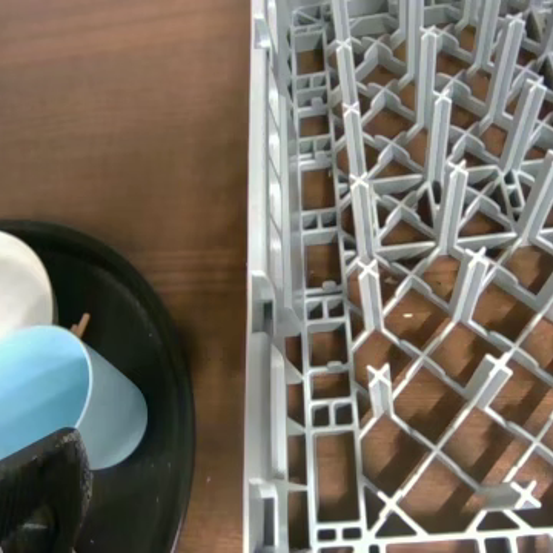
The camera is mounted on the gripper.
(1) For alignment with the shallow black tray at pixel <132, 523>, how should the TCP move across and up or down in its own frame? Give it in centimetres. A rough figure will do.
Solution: The gripper should go 11 cm left and 19 cm down.
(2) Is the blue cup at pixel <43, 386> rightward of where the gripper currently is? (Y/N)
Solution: N
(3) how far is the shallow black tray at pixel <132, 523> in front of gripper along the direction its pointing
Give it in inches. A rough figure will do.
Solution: Roughly 5 in ahead of the tips.
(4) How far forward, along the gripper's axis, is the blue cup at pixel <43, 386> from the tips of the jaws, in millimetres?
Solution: That'd be 161 mm.
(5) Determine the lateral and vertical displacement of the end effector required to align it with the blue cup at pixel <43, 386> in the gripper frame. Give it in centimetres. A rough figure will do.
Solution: In the tool frame, pointing the fingers straight at the blue cup at pixel <43, 386> calls for a shift of 16 cm left and 11 cm down.
